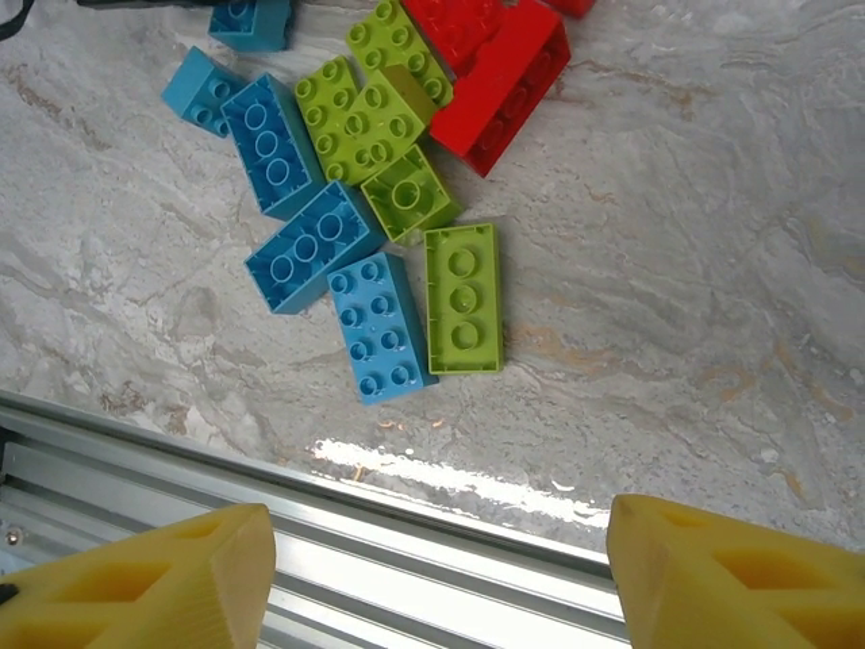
the red brick at column 499, row 75 up/down offset (gripper frame) ... 7.3 cm up
range to the blue brick at column 381, row 327 from gripper tips ... 14.8 cm
the lime brick at column 464, row 298 lateral side vs the fingertips ... right
forward gap from the gripper tips along the gripper's axis to the lime brick at column 464, row 298 ... 14.8 cm
end effector to the red brick at column 499, row 75 axial ... 15.8 cm
